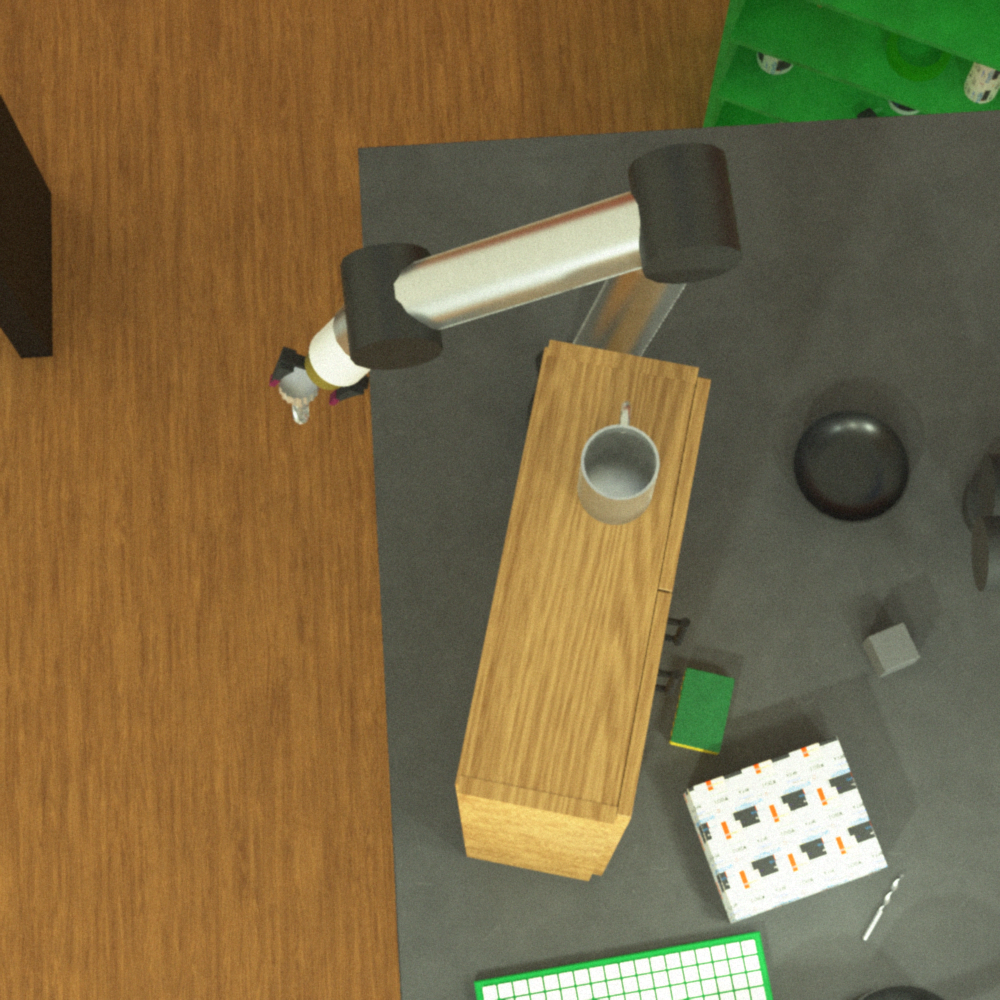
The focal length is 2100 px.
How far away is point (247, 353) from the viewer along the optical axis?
372.9 cm

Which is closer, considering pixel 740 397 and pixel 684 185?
pixel 684 185

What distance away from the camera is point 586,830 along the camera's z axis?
212.0cm

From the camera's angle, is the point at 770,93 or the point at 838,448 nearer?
the point at 838,448

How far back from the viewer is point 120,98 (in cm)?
385.9

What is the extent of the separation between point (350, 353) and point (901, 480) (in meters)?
0.831

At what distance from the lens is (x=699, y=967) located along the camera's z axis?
258.2 cm

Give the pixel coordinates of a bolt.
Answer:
(298, 393)

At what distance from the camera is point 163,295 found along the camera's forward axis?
3758 millimetres

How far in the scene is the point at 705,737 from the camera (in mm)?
2649

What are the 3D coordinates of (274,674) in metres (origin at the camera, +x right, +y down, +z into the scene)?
(-0.384, 0.297, 3.577)

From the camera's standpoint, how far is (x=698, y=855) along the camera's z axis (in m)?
2.634

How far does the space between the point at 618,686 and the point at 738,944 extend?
0.663 m

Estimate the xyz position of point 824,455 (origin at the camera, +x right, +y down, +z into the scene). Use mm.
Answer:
(427, -59, 2768)

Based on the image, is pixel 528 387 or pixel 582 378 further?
pixel 528 387

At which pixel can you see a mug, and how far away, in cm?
(618,472), 211.8 cm

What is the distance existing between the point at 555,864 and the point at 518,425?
601 millimetres

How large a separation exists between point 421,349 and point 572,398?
0.227 metres

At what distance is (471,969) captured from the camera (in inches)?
102.28
